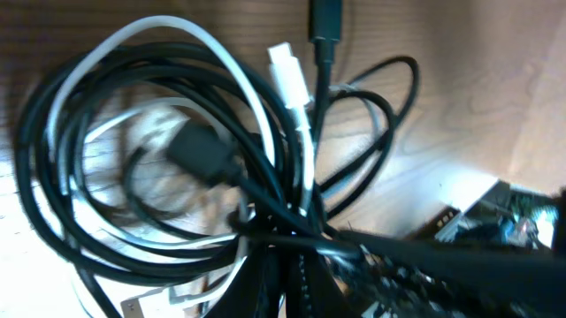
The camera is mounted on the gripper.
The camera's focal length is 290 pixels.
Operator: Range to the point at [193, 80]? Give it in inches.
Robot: Roughly 4.1 in from the viewpoint.
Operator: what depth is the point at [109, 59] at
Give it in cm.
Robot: Close to 10.2 cm.
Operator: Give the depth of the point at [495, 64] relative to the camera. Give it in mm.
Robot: Maybe 418 mm.
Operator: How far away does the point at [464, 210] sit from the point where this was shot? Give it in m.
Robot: That's 0.599 m.
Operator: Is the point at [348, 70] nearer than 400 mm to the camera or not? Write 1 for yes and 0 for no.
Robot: 1
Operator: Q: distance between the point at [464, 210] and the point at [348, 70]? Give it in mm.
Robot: Approximately 539 mm.
